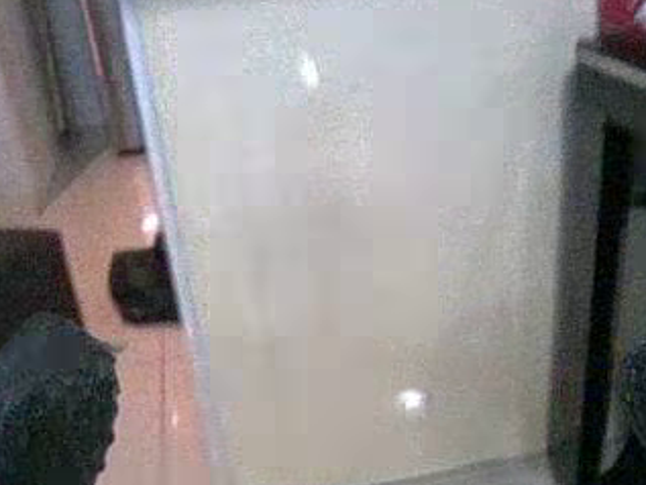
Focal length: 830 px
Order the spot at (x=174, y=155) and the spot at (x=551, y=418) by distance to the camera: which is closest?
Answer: spot at (x=174, y=155)
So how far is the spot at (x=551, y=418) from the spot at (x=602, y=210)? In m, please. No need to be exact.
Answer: 0.41
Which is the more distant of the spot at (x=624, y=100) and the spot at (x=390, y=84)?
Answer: spot at (x=390, y=84)
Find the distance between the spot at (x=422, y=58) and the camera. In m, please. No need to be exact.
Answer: 1.02
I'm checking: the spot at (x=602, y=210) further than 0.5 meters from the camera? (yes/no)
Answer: yes
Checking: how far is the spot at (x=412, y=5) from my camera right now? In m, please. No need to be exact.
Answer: 1.00
